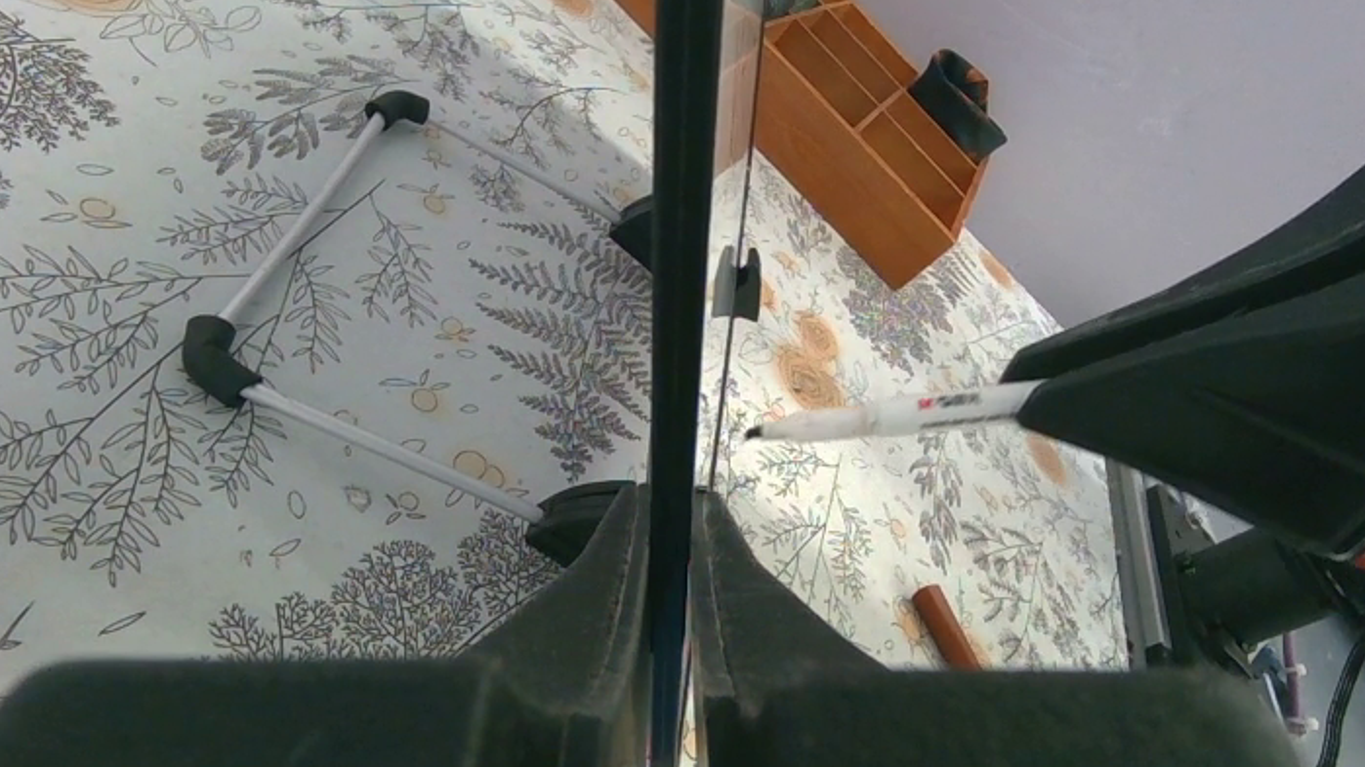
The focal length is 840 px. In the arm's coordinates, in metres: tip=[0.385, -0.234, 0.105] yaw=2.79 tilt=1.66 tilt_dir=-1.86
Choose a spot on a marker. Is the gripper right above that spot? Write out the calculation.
Marker: pixel (905, 414)
Where the gripper would land: (435, 719)
Error right in the picture ≈ 0.067 m
Error up in the picture ≈ 0.056 m
Picture right, in the arm's axes = (cos(yaw), sin(yaw)) = (cos(2.79), sin(2.79)) = (-0.939, 0.344)
Picture up, in the arm's axes = (-sin(yaw), cos(yaw)) = (-0.344, -0.939)
Move = error right * picture right + error up * picture up = 0.067 * (-0.939, 0.344) + 0.056 * (-0.344, -0.939) = (-0.082, -0.030) m
Target = tip + move = (0.385, -0.234) + (-0.082, -0.030) = (0.303, -0.264) m
Distance to move = sqrt((-0.082)^2 + (-0.030)^2) = 0.087 m
Lined up (within 0.02 m)? 0.087 >= 0.02, so no
